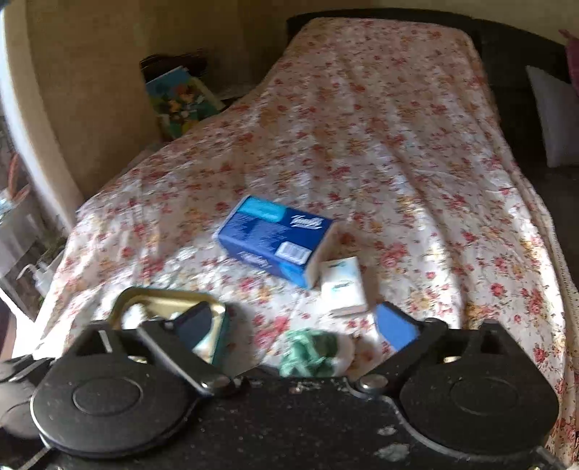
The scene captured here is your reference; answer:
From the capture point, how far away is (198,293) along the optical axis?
35.2 cm

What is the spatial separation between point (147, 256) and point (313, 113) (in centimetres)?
53.1

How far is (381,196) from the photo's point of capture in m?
0.461

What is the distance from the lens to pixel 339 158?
0.574 meters

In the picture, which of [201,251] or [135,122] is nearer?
[201,251]

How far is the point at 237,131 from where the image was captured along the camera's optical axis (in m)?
0.640

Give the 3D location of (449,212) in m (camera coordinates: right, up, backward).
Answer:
(0.256, 0.042, -0.403)

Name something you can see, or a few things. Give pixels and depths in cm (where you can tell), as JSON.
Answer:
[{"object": "white pillow", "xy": [554, 118]}, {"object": "green cloth", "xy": [310, 350], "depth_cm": 23.6}, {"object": "colourful picture book", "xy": [180, 101], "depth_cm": 77.8}]

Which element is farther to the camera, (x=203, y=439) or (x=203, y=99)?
(x=203, y=99)

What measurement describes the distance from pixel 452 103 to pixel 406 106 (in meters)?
0.140

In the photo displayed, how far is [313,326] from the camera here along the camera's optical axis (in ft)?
1.050

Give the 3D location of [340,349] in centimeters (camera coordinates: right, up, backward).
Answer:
(4.4, -11.2, -25.3)

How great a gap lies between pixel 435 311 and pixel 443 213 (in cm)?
19.2

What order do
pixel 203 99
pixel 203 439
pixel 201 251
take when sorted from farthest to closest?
pixel 203 99 → pixel 201 251 → pixel 203 439

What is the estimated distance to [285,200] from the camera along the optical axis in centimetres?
49.3

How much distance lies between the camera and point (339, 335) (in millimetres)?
273

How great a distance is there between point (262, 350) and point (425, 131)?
0.598m

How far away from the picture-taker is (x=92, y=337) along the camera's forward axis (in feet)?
0.204
